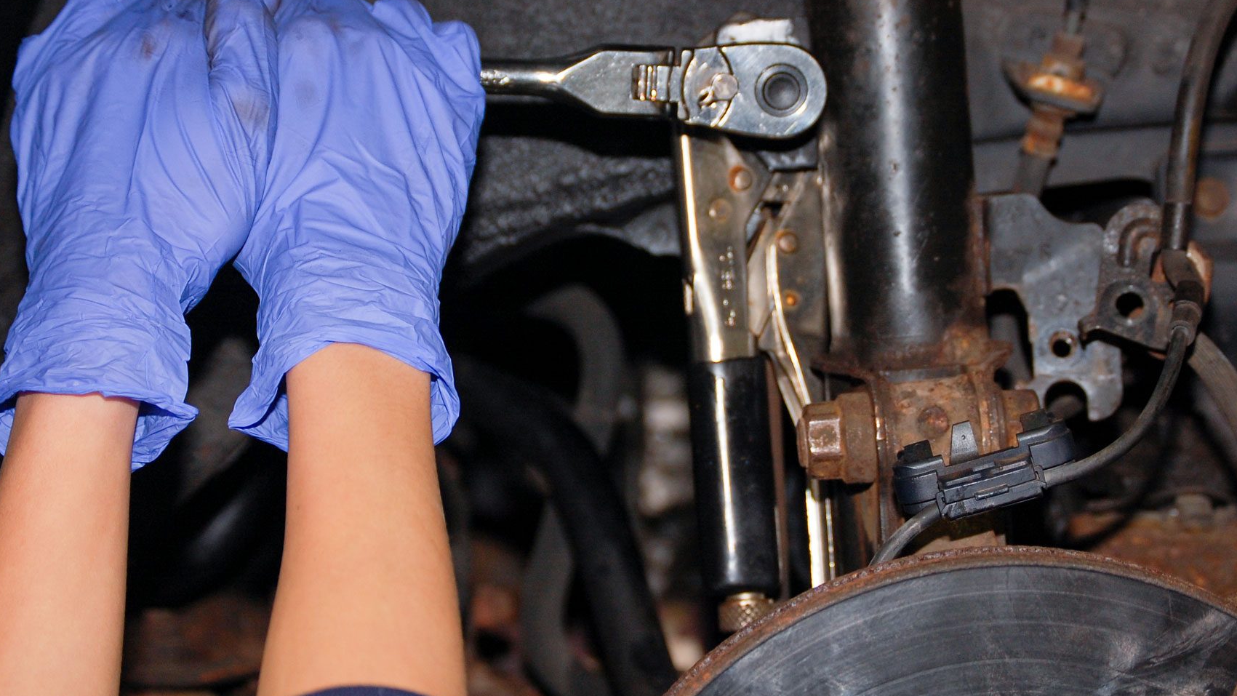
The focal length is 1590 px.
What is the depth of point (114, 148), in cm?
48.8
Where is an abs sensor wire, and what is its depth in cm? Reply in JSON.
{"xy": [1236, 421], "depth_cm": 53.2}
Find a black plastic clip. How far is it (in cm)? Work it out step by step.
Position in the image: (983, 470)
Edge pixels: (894, 495), (1073, 446)
Size in pixels = √((1073 - 894)² + (495 - 446)²) = 186 px
Actual size ≈ 5.4 cm
Distance = focal length · actual size / size in pixels = 1590 · 5.4 / 186 = 46.2 cm
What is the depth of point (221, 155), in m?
0.49
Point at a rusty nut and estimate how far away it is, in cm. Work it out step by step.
Position in the image: (839, 438)
Edge pixels: (838, 396), (842, 481)
Size in pixels = √((842 - 838)² + (481 - 396)²) = 85 px
Actual size ≈ 2.7 cm
Distance = focal length · actual size / size in pixels = 1590 · 2.7 / 85 = 50.5 cm
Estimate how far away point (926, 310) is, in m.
0.52
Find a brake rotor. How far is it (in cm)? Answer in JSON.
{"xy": [966, 677], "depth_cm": 44.9}
